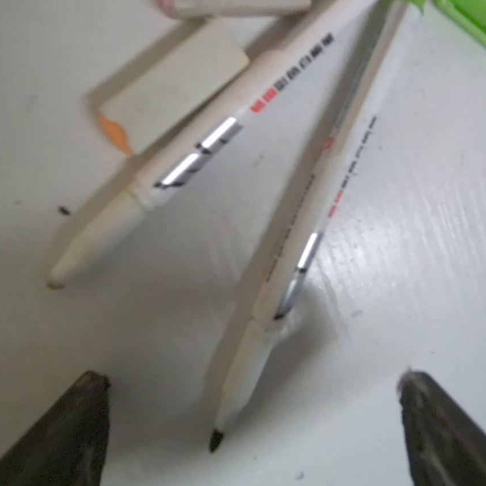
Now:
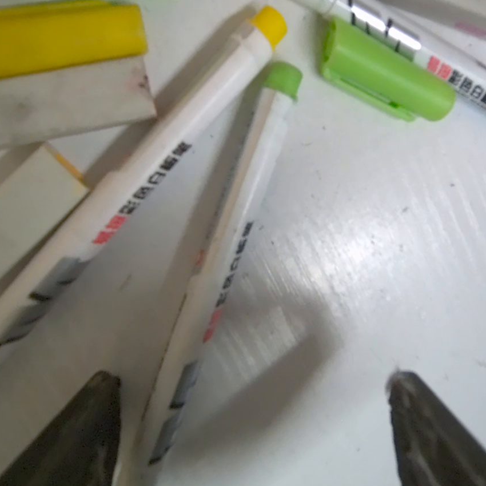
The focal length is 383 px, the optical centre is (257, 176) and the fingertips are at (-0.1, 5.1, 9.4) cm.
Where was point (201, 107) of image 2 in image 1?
[348, 4]
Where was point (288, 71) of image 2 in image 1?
out of view
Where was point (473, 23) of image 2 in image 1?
out of view
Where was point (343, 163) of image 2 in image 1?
[445, 86]
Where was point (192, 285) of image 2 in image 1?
[321, 166]
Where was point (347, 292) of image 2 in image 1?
[433, 205]
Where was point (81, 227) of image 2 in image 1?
[242, 93]
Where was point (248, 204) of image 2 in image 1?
[378, 99]
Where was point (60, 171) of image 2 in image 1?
[230, 41]
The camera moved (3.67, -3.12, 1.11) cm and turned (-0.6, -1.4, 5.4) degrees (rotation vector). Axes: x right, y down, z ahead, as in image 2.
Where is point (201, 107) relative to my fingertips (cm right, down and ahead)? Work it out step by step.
Match in image 1: (348, 4)
Lens distortion: small
Without the rotation = (348, 4) rotated by (0.6, 1.4, -5.4) degrees = (341, -10)
Shift in x = 341 − 201 = 140 px
Pixels from centre = 341 − 257 = 84 px
Depth = (focal length × move right − pixels from centre × move ahead) / shift = (383 × 3.67 − 84 × 1.11) / 140 = (1405.61 − 93.24) / 140 = 1312.37 / 140 = 9.4 cm
Right of the camera = (x − centre x) × depth / focal length = (201 − 257) × 9.4 / 383 = -1.4 cm
Down from the camera = (y − centre y) × depth / focal length = (107 − 176) × 9.4 / 383 = -1.7 cm
From the fingertips = (right, down, depth) − fingertips = (-1.4, -1.7, 9.4) − (-0.1, 5.1, 9.4) = (-1.3, -6.8, 0.0) cm
Between the fingers? no
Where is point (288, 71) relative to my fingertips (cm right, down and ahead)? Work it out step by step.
Match in image 1: out of view, so can't triangulate
Depth ≈ 9.8 cm
Right of the camera ≈ 0.8 cm
Down from the camera ≈ -2.5 cm
From the fingertips = (right, down, depth) − fingertips = (0.8, -2.5, 9.8) − (-0.1, 5.1, 9.4) = (0.9, -7.6, 0.4) cm
Between the fingers? no
